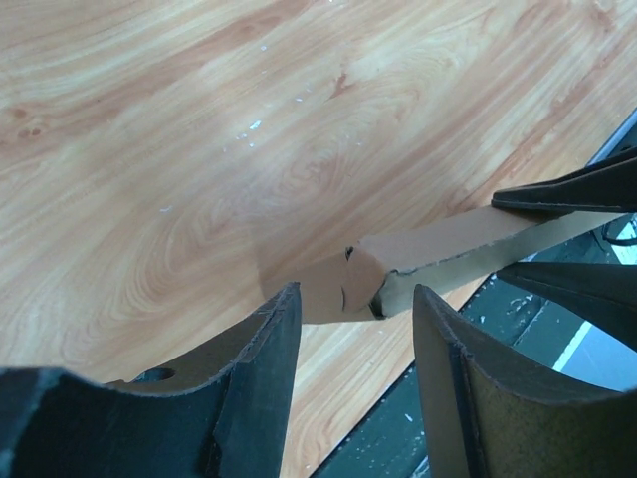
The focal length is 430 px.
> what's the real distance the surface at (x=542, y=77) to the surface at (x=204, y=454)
roughly 0.466 metres
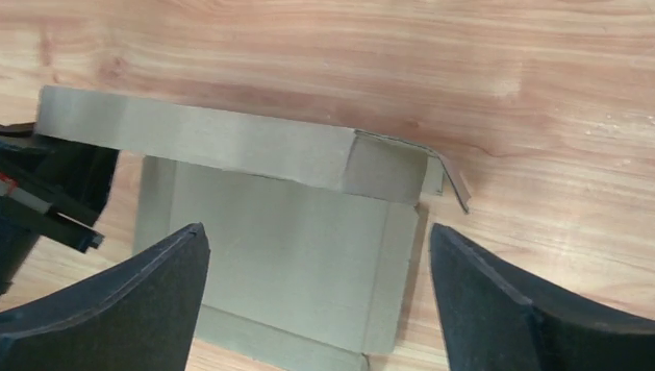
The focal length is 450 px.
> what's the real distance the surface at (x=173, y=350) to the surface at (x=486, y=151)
roughly 0.256 metres
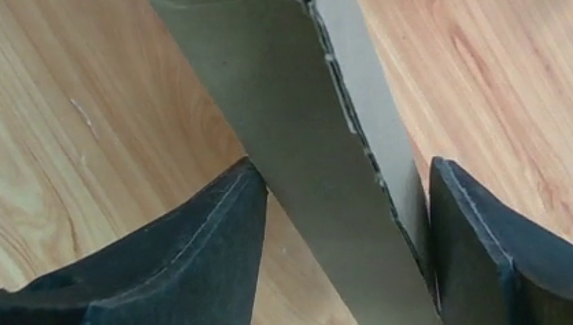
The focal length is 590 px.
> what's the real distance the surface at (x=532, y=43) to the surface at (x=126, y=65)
roughly 0.321 metres
